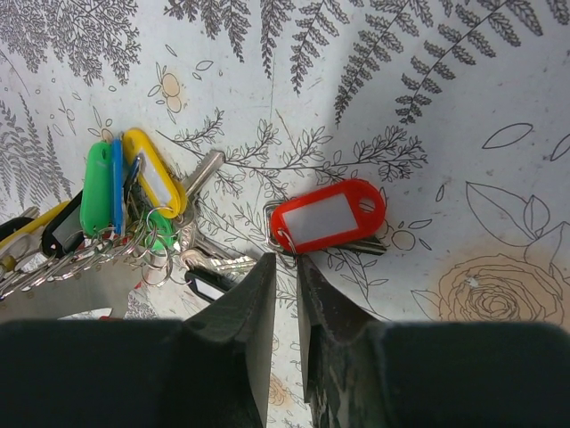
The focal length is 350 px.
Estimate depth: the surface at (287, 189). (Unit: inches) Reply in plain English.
Seen from the camera, the surface at (287, 189) lies at a depth of 5.5 inches.

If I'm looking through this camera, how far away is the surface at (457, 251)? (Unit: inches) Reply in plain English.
The surface at (457, 251) sits 4.5 inches from the camera.

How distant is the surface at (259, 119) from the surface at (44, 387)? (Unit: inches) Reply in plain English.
From the surface at (44, 387) to the surface at (259, 119) it is 4.6 inches.

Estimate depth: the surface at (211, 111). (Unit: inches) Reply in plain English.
The picture puts the surface at (211, 111) at a depth of 5.7 inches.

